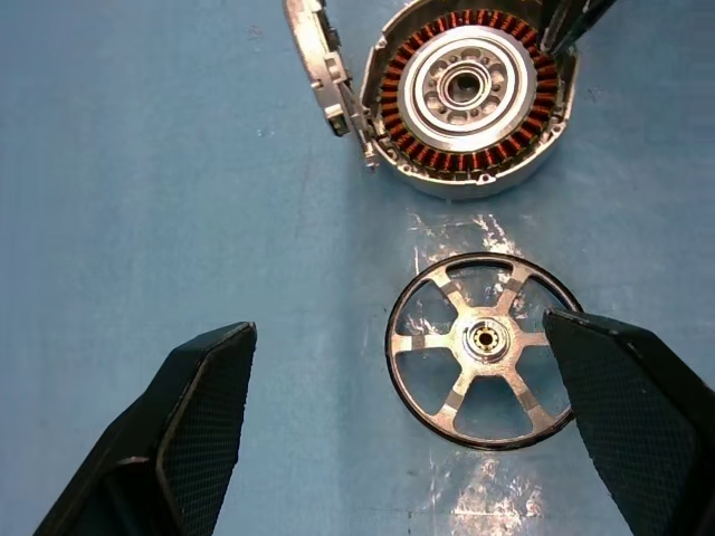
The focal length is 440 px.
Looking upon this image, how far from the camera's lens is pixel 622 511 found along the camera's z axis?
0.08 m

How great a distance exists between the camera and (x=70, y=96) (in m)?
0.29

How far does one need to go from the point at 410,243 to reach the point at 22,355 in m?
0.27

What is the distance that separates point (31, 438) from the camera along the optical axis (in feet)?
0.92

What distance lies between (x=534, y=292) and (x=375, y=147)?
9.7 centimetres

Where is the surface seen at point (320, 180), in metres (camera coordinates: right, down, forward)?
(-0.020, -0.048, 0.235)

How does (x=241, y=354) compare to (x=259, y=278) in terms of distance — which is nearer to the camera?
(x=241, y=354)

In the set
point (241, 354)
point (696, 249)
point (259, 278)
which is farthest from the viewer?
point (259, 278)

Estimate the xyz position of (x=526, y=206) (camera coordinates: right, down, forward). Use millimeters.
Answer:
(78, -30, 202)

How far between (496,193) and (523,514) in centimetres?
14.5

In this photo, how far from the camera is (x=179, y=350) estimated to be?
0.08 meters

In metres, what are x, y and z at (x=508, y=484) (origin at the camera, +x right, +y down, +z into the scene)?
(0.068, 0.095, 0.195)

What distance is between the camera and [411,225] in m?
0.22

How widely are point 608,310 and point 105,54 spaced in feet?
1.07

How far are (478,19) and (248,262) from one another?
164 millimetres

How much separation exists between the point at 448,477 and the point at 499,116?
163mm

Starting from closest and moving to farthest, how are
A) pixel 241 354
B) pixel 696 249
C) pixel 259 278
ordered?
1. pixel 241 354
2. pixel 696 249
3. pixel 259 278

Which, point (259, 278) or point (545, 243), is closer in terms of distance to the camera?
point (545, 243)

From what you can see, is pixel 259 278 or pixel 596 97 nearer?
pixel 596 97

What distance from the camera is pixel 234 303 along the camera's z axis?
0.803 ft

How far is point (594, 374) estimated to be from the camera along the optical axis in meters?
0.08

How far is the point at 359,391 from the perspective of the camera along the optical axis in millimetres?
221

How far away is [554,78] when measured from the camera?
18.0 cm
